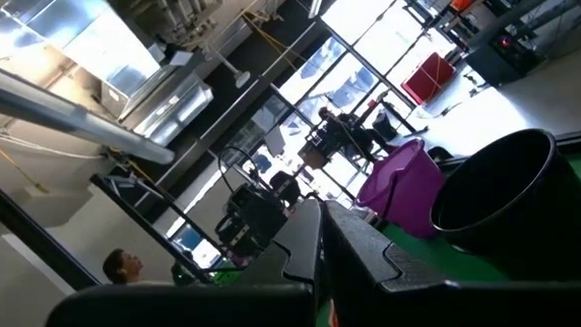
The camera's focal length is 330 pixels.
### Please determine whether pixel (339, 59) is closer to the camera than pixel (460, 11). Write 1 for yes and 0 for no.
0

### Looking at this photo, would you say pixel (324, 301) is nearer to the camera than pixel (547, 117)? Write 1 for yes and 0 for no.
1

### How far from the camera would you say pixel (483, 96) is?
11.9 ft

### From where this photo was taken, how far away is pixel (539, 89)?
8.8 ft

